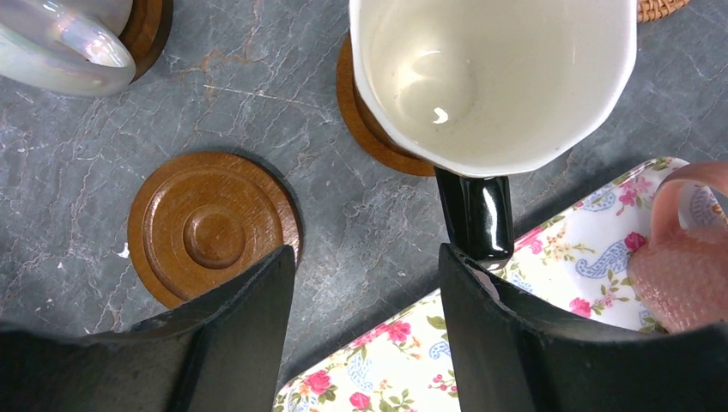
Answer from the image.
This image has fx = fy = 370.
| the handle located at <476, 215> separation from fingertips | 0.049 m |
